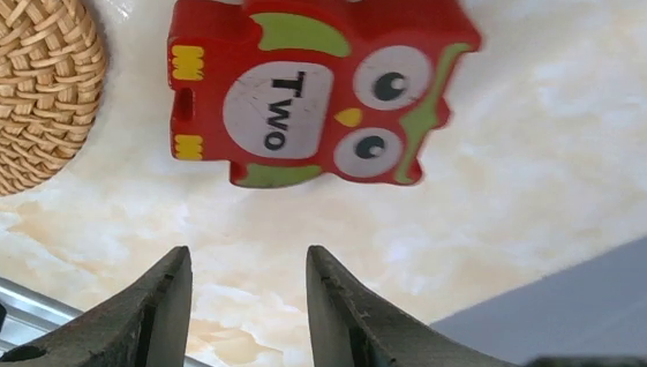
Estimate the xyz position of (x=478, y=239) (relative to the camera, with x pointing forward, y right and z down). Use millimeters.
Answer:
(200, 58, 22)

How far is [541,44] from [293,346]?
0.17 metres

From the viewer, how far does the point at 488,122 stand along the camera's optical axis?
6.19 inches

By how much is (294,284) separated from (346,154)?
0.297 feet

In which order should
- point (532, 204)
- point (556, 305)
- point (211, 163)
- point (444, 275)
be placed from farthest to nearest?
point (556, 305)
point (444, 275)
point (532, 204)
point (211, 163)

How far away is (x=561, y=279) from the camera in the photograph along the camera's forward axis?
0.758 feet

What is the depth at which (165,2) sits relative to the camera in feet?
0.38

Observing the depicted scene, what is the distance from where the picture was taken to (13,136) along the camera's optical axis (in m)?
0.13

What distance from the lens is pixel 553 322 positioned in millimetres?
259

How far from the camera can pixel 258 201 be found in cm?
16.9

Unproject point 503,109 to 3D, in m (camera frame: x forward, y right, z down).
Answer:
(0.154, 0.052, -0.022)

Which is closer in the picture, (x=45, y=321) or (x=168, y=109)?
(x=168, y=109)

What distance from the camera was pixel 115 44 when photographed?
12.1cm

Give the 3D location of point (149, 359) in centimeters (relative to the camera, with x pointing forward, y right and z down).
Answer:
(8.4, -3.1, 3.1)

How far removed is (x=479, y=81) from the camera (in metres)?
0.14

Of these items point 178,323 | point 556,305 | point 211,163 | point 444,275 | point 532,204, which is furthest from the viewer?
point 556,305

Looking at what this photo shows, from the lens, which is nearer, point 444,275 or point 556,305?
point 444,275

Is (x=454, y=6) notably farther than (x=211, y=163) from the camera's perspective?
No

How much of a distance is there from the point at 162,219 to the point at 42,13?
82 mm

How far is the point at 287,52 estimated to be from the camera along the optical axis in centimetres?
11.0

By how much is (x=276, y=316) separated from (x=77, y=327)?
0.15 meters

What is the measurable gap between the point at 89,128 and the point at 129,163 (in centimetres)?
2.0

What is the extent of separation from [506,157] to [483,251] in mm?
51
